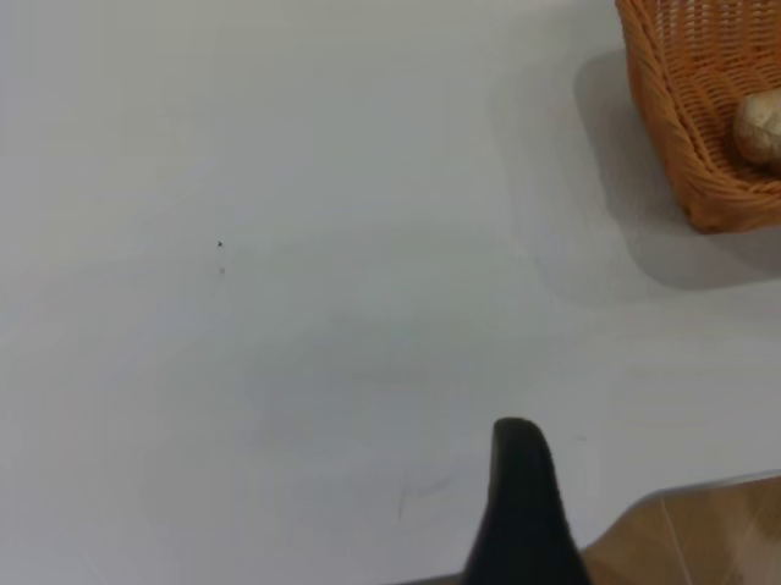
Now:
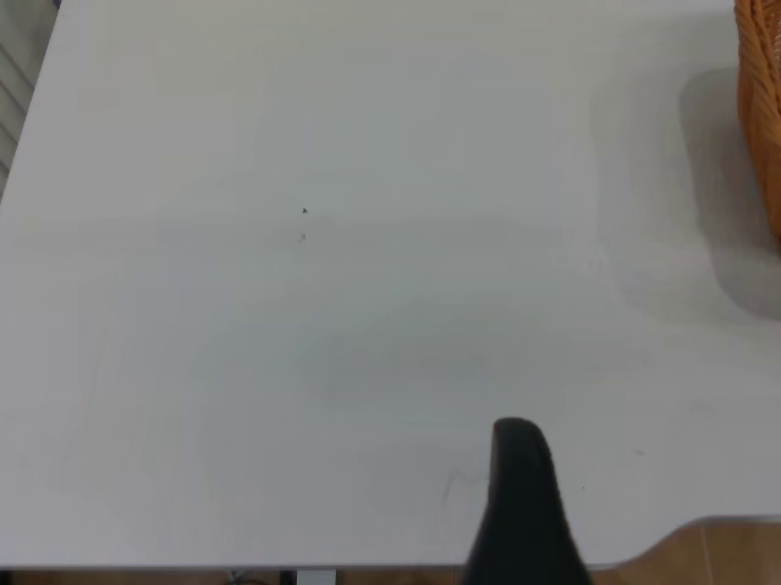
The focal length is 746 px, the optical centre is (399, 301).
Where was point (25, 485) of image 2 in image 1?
out of view
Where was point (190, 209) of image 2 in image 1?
[98, 257]
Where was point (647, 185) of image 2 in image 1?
[554, 174]
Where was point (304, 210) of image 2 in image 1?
[220, 244]
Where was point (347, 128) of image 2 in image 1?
[252, 154]
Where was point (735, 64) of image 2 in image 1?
[621, 46]
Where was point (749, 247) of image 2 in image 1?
[658, 222]
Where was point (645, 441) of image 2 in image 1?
[587, 426]
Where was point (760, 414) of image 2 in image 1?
[691, 383]
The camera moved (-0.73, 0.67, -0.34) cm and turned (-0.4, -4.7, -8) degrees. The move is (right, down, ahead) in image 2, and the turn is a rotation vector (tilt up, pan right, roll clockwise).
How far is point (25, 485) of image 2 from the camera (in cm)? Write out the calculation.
Same point in image 1: out of view, so can't triangulate
Depth ≈ 43.4 cm
